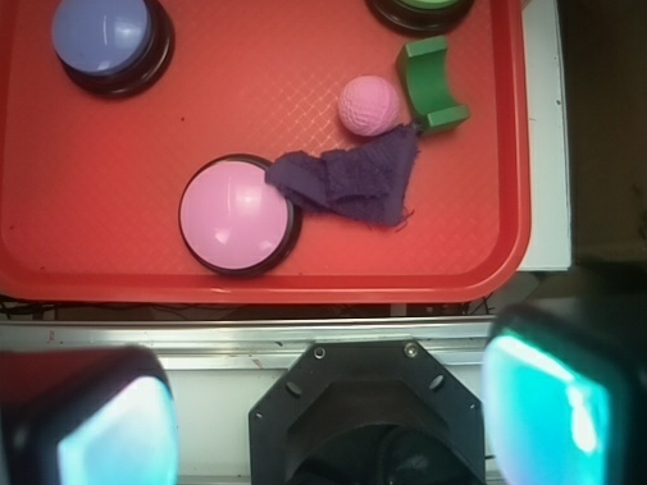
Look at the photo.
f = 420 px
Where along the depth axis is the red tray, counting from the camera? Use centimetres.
Around 29.4 cm.
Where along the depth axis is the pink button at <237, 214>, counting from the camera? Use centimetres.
Around 28.2 cm.
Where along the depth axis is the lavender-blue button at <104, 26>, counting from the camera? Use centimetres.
Around 28.7 cm.
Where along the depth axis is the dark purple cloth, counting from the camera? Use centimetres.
Around 28.0 cm.
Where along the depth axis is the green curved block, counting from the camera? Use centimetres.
Around 30.4 cm.
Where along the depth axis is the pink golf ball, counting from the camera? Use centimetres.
Around 27.8 cm.
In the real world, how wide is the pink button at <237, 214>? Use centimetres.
Around 6.8 cm.
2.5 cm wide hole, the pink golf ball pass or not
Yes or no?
No.
